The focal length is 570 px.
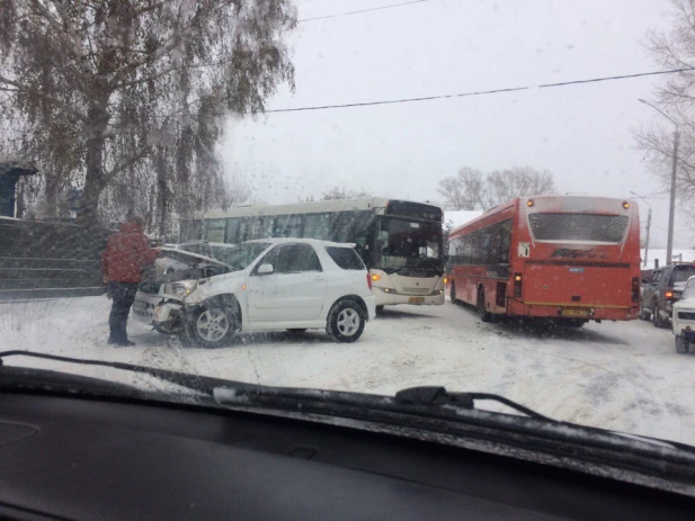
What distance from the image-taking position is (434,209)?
1124 centimetres

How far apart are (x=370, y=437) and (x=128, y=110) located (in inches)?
192

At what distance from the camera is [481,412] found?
7.62 feet

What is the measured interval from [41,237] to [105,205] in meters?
0.69

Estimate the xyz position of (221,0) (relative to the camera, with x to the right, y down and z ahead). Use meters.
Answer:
(-1.26, -2.60, 5.66)

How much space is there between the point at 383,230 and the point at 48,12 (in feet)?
18.6

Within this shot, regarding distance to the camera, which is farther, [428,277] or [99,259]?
[428,277]

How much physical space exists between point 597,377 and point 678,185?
7.00 meters

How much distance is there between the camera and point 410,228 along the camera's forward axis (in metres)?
10.2

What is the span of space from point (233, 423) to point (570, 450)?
1.54 m

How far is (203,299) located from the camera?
558cm

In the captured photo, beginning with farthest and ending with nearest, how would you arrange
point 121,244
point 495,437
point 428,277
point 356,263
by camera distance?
point 428,277, point 356,263, point 121,244, point 495,437

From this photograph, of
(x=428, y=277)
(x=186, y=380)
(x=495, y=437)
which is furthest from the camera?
(x=428, y=277)

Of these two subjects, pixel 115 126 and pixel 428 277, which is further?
pixel 428 277

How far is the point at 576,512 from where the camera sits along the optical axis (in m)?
1.78

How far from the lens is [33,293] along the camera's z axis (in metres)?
5.68

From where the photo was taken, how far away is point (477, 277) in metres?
14.1

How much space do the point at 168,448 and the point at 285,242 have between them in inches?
173

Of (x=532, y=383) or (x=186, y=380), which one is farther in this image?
(x=532, y=383)

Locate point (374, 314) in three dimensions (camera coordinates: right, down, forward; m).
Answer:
(0.40, 0.80, 8.41)

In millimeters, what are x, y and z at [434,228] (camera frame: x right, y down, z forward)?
(1684, -612, 10975)

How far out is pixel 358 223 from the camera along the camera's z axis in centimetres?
909

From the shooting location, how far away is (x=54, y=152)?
6.08 metres
